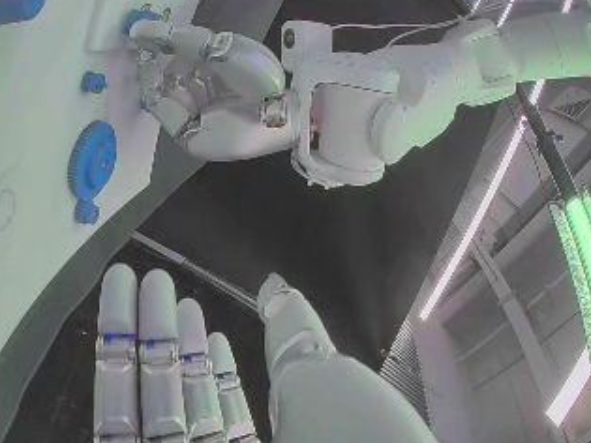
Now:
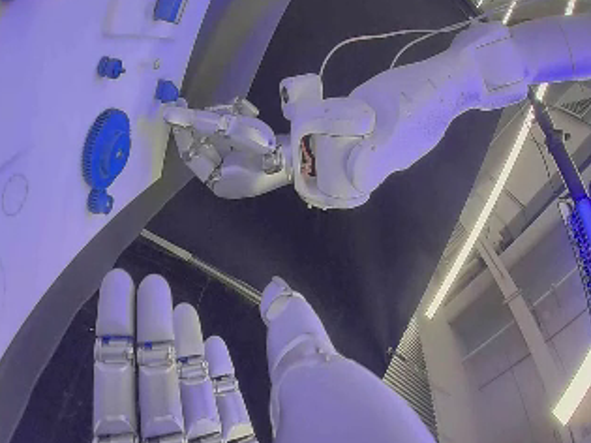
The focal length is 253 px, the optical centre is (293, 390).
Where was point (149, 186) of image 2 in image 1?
[137, 194]
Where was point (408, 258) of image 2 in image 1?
[401, 260]
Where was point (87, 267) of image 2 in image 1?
[76, 274]
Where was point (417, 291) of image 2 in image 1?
[411, 293]
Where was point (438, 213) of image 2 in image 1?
[431, 215]
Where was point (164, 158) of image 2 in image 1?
[152, 164]
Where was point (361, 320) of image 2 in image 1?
[354, 322]
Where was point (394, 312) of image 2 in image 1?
[388, 313]
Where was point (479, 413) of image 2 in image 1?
[474, 415]
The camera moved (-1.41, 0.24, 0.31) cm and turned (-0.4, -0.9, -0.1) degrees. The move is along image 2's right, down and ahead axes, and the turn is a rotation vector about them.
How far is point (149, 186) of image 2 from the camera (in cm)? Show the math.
Same point in image 1: (137, 194)
Lens distortion: too large to triangulate
Depth ≈ 27.3 cm
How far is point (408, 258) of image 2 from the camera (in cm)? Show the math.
Same point in image 1: (401, 260)
Lens distortion: too large to triangulate
Depth ≈ 113.4 cm
